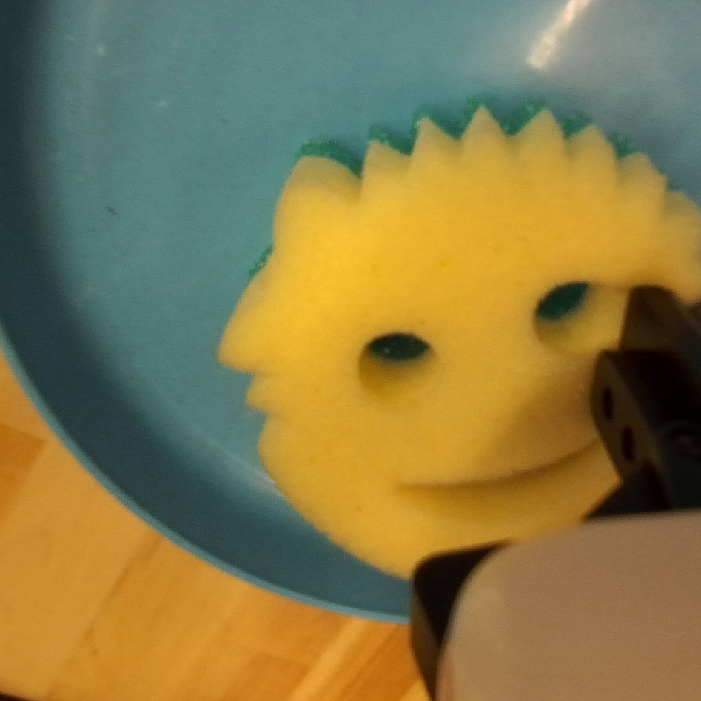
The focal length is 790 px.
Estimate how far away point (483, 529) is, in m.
0.17
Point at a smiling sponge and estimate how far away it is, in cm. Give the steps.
Location: (426, 320)
Opposite edges: (337, 542), (562, 125)
Span in pixels = sqrt((562 - 337)**2 + (542 - 125)**2) = 474 px
Physical span ~ 9.8 cm
Depth = focal length * physical span / span in pixels = 790 * 9.8 / 474 = 16.3 cm
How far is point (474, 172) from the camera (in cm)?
13.7
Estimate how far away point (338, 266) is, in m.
0.14
